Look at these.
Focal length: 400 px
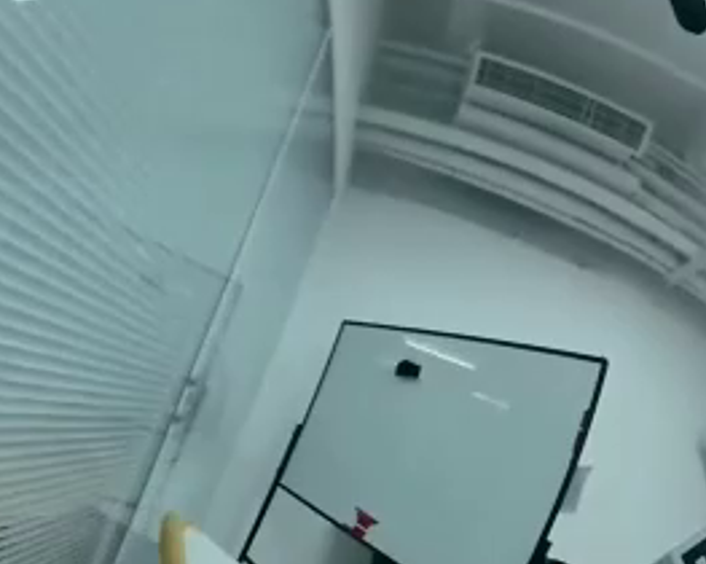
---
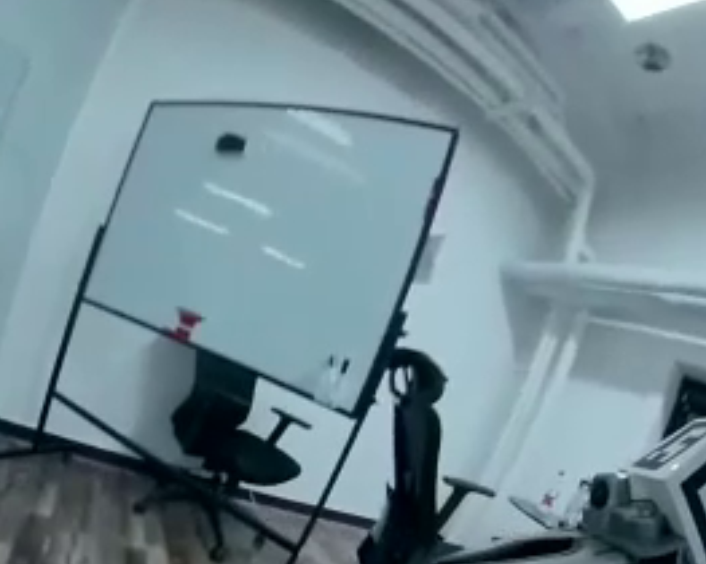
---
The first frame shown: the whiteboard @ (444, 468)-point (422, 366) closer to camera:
the whiteboard @ (444, 468)
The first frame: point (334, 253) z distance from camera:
2.6 m
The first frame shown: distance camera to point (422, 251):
2.7 m
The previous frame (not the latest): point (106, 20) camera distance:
0.4 m
